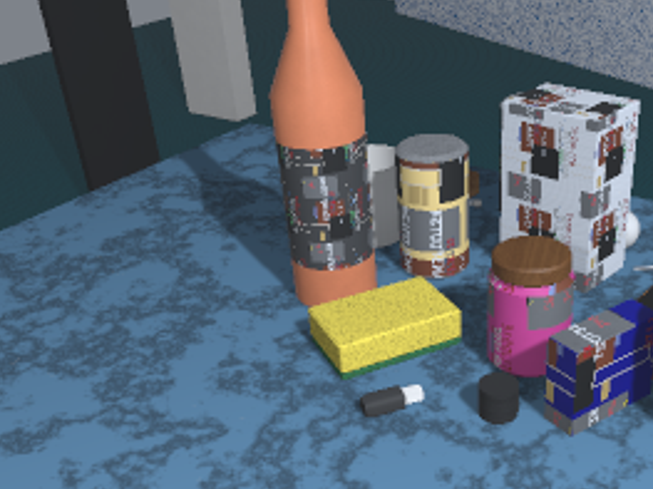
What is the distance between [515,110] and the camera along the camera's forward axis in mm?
725

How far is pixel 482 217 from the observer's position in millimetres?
900

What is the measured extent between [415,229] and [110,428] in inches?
12.43

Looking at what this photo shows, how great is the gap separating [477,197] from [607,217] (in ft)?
0.782

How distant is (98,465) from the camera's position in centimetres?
59.3

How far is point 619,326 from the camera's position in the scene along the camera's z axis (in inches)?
21.92

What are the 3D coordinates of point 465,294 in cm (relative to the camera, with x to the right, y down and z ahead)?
(12.8, 4.5, 75.7)

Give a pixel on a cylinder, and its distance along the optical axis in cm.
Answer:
[497, 398], 57.5 cm

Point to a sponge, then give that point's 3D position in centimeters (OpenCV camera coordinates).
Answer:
[383,326], at (4.6, 6.5, 65.9)

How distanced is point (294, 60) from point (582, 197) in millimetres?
262

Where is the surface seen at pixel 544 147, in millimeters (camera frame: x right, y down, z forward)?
(188, -82, 714)

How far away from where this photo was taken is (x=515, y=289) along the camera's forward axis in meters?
0.600

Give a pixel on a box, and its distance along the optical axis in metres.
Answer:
[599, 366], 0.551 metres

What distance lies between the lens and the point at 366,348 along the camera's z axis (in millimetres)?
649

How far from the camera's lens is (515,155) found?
29.19 inches

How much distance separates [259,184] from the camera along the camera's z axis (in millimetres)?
1038
